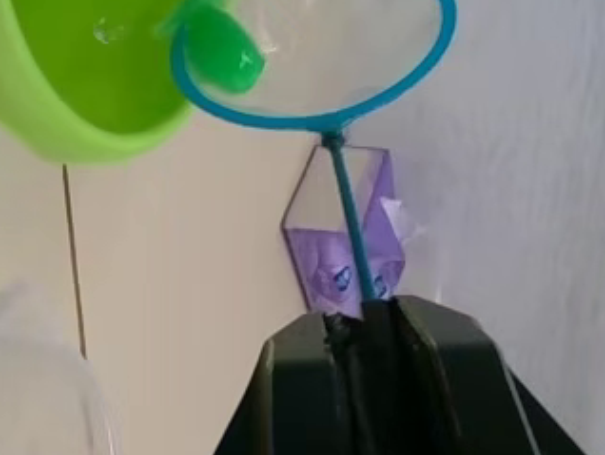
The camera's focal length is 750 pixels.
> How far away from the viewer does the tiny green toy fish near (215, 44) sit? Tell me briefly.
Maybe 20.7 cm.
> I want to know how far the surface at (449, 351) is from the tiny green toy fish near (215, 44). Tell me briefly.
Roughly 15.3 cm.
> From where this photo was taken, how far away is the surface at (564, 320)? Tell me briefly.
Maybe 70.2 cm.
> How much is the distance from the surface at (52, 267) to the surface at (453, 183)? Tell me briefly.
About 46.3 cm apart.
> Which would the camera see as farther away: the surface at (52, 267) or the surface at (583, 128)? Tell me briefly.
Farther: the surface at (583, 128)
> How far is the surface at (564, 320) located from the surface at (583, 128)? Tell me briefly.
Looks like 17.8 cm.
